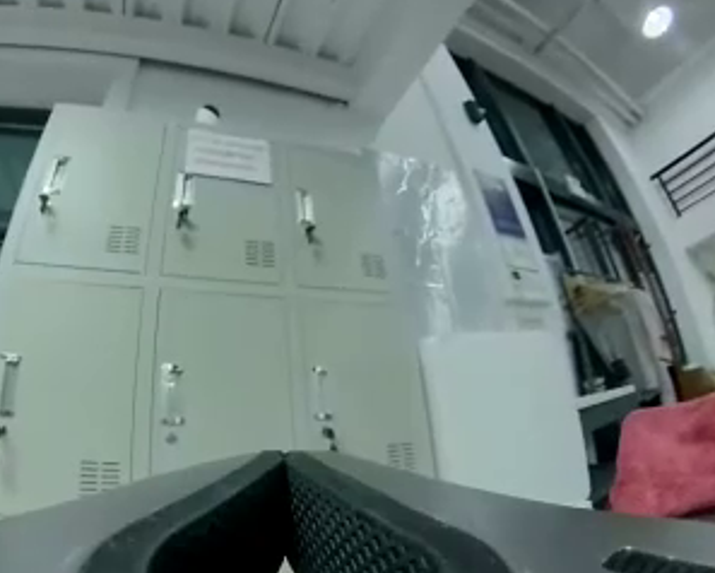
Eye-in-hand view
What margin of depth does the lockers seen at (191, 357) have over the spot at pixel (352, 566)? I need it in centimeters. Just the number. 53.3
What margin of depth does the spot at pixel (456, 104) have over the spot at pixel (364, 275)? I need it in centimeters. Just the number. 162.6
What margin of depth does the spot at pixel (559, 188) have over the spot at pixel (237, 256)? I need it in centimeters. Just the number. 267.8
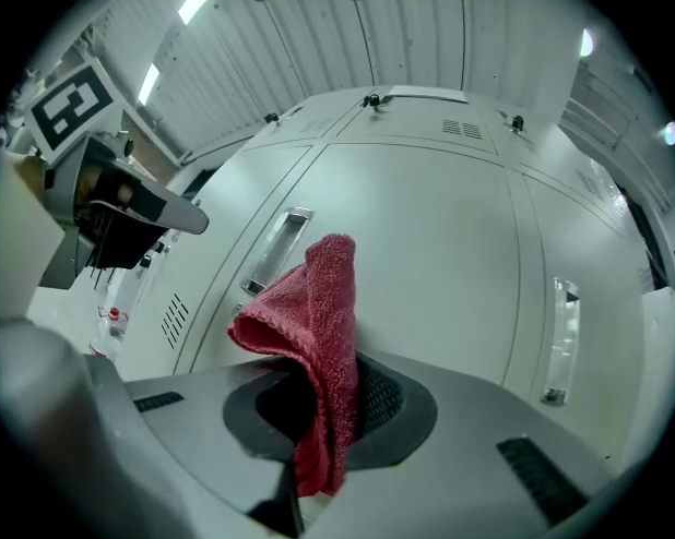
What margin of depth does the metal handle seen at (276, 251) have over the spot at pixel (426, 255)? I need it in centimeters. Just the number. 4.0
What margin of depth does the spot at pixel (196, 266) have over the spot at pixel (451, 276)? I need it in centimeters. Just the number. 8.2
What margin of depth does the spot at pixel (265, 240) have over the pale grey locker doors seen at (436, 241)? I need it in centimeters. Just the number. 4.8
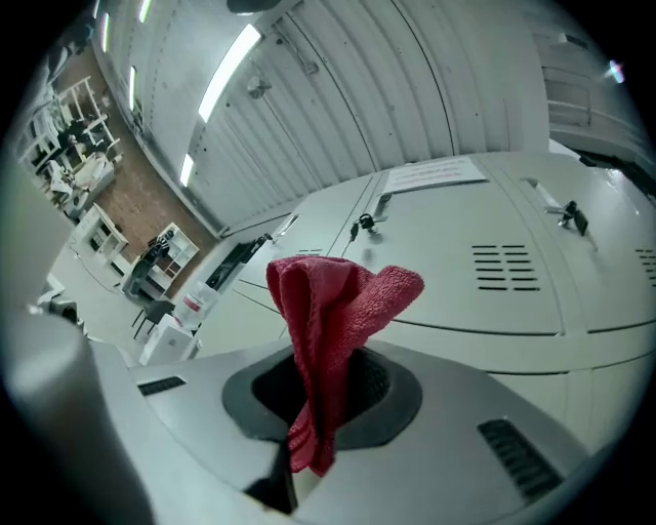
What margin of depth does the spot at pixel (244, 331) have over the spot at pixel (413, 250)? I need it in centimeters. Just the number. 4.5
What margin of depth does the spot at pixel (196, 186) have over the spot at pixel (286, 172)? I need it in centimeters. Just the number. 120.7
